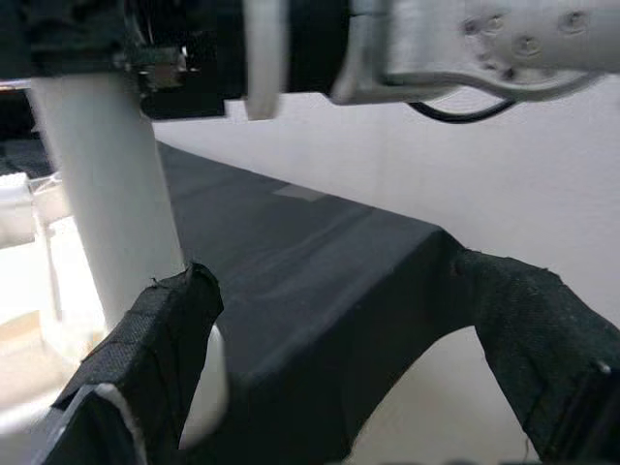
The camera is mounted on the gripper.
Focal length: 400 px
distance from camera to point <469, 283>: 9.9 centimeters
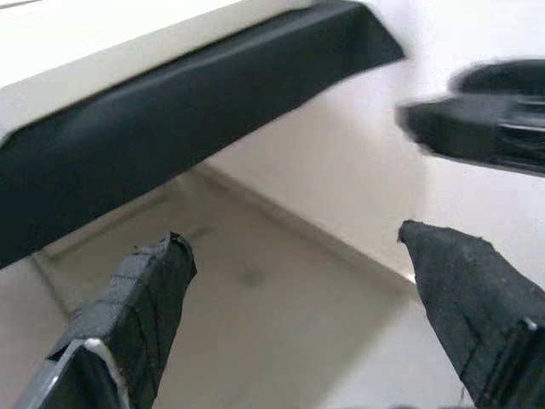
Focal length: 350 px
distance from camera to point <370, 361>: 84.2 centimeters
